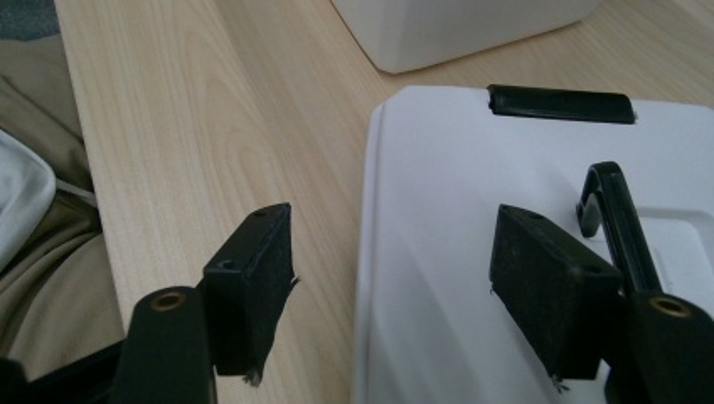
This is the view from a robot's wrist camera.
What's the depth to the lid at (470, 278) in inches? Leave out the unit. 5.3
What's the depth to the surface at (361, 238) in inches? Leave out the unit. 6.0
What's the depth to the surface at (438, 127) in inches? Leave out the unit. 6.5
